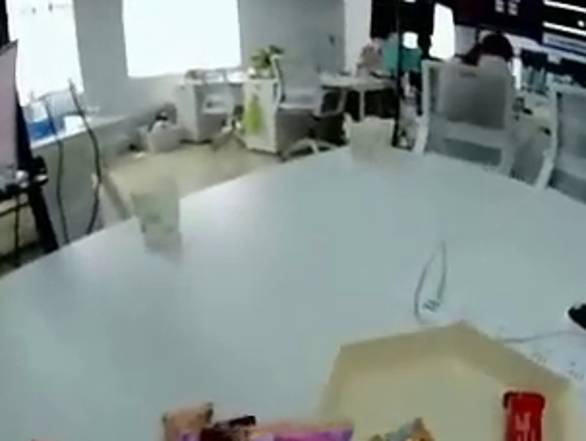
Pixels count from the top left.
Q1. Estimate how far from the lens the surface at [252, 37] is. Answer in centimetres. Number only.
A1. 540.2

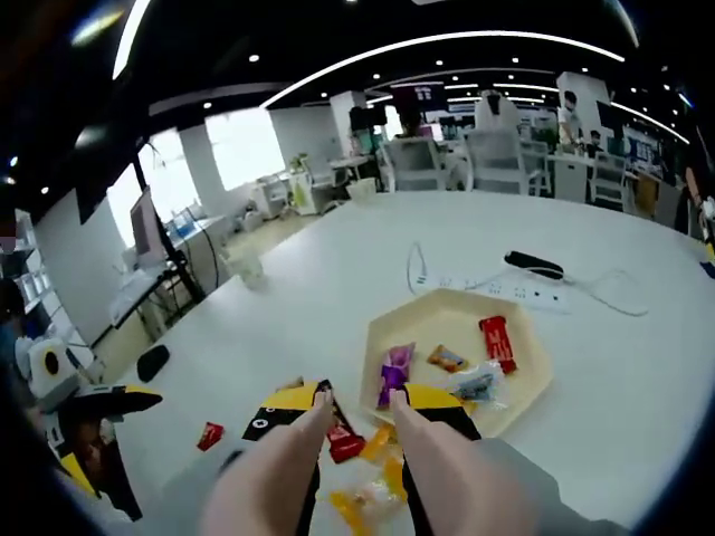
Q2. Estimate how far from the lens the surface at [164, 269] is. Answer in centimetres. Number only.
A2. 49.0

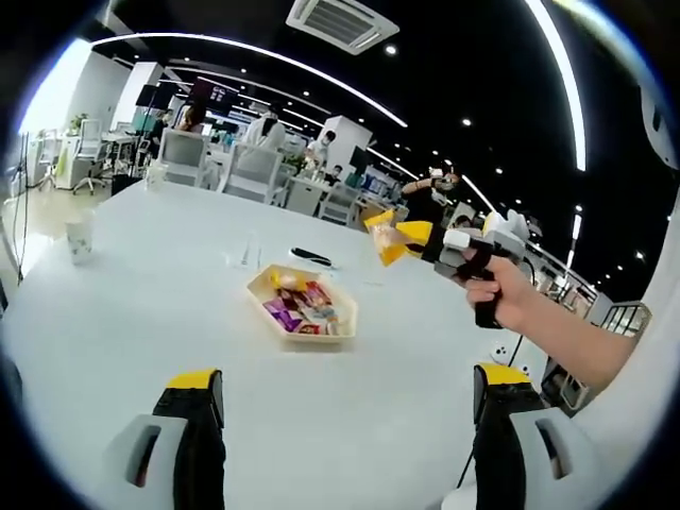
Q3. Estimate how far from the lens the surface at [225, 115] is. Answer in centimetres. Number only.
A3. 197.6

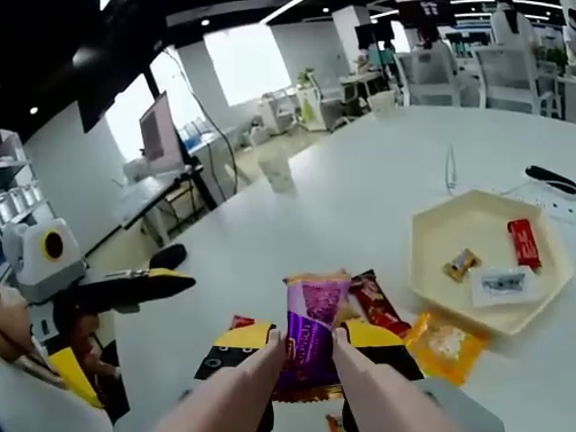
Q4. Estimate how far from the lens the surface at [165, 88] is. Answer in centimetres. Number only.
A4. 369.6

